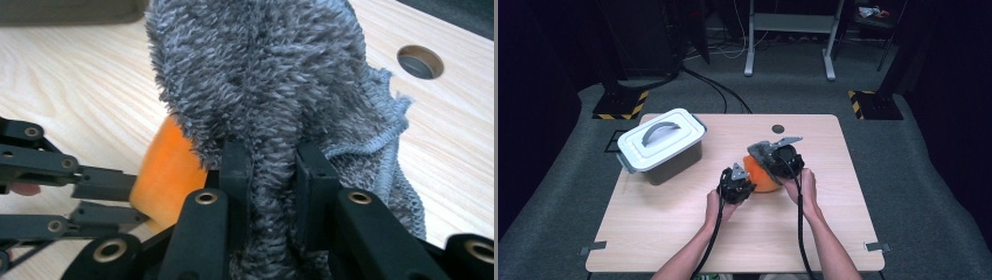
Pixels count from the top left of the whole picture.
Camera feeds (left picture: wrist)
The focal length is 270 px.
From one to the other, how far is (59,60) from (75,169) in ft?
0.640

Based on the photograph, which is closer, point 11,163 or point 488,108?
point 11,163

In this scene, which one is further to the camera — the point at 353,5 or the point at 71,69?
the point at 353,5

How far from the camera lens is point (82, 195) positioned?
141mm

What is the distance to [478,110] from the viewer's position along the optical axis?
10.45 inches

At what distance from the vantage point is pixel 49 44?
28.0 centimetres

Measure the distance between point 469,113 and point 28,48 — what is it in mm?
453

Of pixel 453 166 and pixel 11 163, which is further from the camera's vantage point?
pixel 453 166

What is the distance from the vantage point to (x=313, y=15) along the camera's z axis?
0.084m

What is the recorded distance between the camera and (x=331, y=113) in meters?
0.094

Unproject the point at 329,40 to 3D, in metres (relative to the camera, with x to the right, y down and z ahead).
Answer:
(0.026, -0.032, 0.085)

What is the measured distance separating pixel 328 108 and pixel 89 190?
0.128m

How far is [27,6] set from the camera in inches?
10.78

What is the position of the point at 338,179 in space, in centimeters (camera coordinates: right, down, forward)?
(2.5, 1.1, 7.4)

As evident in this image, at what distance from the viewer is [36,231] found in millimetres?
113

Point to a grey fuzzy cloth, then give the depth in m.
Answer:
(260, 69), 0.086 m

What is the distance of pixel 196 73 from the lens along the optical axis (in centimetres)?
8.8

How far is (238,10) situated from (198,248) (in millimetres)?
72
